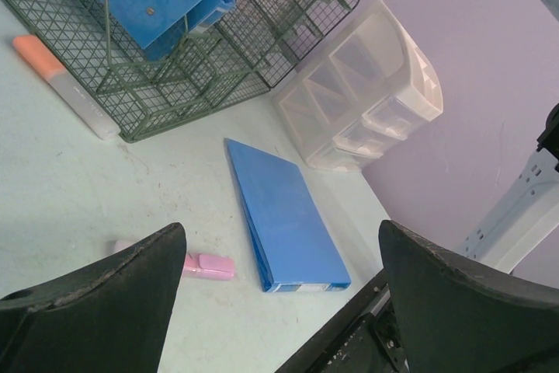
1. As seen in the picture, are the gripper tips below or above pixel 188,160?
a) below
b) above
a) below
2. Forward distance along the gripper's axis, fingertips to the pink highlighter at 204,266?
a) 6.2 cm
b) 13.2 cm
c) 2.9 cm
a) 6.2 cm
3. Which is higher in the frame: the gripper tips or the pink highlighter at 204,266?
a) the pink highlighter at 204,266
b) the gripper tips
b) the gripper tips
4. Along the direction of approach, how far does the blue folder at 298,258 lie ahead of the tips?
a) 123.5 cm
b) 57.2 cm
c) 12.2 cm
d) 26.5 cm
c) 12.2 cm
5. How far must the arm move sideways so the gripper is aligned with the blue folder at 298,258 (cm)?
right by 1.9 cm
